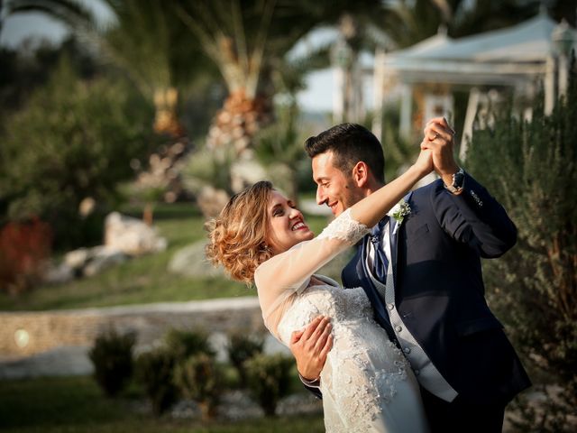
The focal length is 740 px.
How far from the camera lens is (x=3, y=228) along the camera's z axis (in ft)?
54.3

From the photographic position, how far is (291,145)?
561 inches

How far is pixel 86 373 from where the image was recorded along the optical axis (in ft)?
34.8

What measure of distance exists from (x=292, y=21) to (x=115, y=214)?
22.1ft

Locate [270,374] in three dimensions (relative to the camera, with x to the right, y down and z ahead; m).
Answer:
(-0.19, 1.66, 7.76)

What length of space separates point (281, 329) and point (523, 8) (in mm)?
23569

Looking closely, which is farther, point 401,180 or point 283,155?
point 283,155

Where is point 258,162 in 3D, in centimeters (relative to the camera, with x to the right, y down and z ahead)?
(-62, -110, 1509)

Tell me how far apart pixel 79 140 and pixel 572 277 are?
1577 cm

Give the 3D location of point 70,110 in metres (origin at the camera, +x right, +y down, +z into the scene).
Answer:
(-5.44, -2.65, 18.44)

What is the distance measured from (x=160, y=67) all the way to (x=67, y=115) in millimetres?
3351

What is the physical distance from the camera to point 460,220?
2475 millimetres

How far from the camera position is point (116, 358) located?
9.09 meters

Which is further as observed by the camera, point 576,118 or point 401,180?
point 576,118

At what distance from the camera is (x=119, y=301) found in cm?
1373

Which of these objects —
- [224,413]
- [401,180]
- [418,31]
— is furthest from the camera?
[418,31]

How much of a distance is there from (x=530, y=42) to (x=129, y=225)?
9.70 m

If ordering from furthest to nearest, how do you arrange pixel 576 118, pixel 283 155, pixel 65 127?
pixel 65 127
pixel 283 155
pixel 576 118

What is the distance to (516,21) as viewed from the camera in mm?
23938

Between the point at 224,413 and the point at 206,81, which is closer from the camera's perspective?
the point at 224,413

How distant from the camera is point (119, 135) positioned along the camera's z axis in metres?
18.7

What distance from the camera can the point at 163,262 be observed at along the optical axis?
15477mm

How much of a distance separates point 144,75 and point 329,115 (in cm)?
960
